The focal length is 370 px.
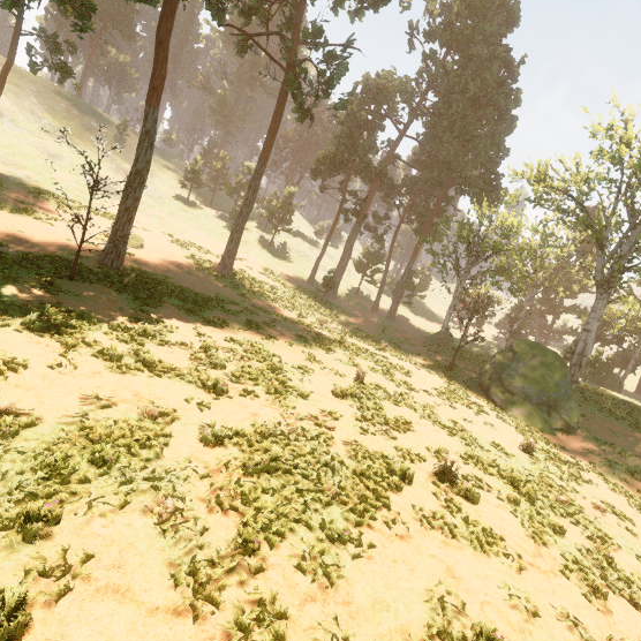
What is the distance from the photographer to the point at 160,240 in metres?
32.5

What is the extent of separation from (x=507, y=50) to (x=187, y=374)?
145ft

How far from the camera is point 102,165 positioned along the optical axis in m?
45.8

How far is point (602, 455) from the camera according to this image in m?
21.1

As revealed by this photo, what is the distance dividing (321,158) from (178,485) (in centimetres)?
3907

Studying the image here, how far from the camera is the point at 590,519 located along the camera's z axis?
12.3 meters

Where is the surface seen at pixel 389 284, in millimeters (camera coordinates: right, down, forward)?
(12170, -6386, 64595)

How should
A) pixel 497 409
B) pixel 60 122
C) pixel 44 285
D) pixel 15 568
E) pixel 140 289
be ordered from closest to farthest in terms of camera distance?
pixel 15 568 → pixel 44 285 → pixel 140 289 → pixel 497 409 → pixel 60 122

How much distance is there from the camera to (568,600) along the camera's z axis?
811 cm

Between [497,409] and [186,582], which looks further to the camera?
[497,409]

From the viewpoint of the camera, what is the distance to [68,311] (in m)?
12.6

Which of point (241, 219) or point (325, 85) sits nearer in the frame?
point (325, 85)

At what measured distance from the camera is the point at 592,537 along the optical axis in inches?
439

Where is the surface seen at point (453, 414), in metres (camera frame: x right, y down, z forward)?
(6.50, 4.58, 17.83)

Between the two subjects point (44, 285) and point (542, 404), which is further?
point (542, 404)

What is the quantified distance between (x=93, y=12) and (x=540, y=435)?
106 ft

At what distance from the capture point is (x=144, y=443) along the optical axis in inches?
304

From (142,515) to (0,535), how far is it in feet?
5.75

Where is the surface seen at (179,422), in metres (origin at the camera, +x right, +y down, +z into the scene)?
(-3.37, 2.44, 8.96)

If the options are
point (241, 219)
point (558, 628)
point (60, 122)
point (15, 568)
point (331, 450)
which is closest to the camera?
point (15, 568)

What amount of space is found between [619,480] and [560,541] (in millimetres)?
12166

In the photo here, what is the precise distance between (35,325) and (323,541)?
9.62 m

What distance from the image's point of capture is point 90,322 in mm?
12362
